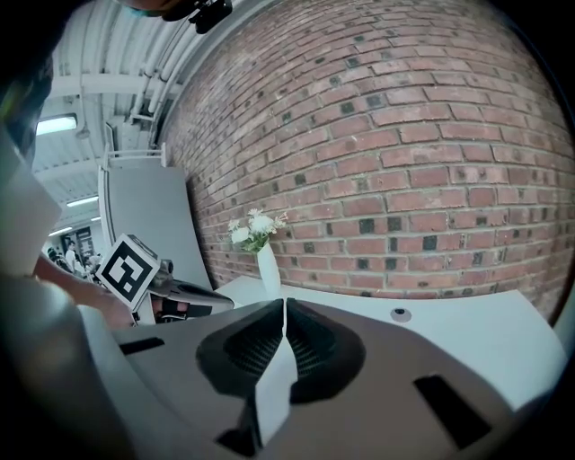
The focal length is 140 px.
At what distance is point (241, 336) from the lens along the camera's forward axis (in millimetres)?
61

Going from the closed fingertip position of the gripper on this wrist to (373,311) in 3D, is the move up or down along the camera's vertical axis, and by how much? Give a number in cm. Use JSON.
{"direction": "down", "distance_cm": 17.2}

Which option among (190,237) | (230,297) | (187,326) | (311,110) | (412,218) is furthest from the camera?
(190,237)

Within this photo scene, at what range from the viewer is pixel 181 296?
139 mm

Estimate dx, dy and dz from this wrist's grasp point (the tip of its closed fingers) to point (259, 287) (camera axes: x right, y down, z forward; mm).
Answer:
(-116, 196, 472)

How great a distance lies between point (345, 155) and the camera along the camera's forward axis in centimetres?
33.6

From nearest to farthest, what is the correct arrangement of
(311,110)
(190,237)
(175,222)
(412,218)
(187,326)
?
(187,326) < (412,218) < (311,110) < (175,222) < (190,237)

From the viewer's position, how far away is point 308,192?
1.383 ft

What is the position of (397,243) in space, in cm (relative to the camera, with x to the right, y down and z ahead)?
(30.6, 3.1, 31.3)

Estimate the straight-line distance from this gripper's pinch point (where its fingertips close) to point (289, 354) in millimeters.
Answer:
256

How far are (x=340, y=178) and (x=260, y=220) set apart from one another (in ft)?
0.902

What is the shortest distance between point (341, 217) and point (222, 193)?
1.959 feet

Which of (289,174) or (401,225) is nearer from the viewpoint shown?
(401,225)

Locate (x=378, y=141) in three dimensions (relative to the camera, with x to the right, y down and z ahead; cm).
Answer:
(24.3, -23.9, 27.9)

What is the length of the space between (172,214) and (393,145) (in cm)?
107.7

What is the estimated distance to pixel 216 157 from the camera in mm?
630

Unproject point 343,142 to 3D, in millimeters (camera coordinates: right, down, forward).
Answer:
(162, -254, 328)

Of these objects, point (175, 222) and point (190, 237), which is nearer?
point (175, 222)

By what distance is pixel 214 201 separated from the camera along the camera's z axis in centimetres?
72.3

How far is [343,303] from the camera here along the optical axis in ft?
1.249

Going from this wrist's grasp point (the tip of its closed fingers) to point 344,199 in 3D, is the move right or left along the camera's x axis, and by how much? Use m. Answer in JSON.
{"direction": "right", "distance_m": 0.175}

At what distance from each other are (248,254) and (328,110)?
0.666 m

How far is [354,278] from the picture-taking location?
40.1 centimetres

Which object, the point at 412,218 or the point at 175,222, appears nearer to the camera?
the point at 412,218

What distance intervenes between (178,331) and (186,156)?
124.5 centimetres

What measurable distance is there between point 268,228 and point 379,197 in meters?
0.339

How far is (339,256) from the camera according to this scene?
41.5 cm
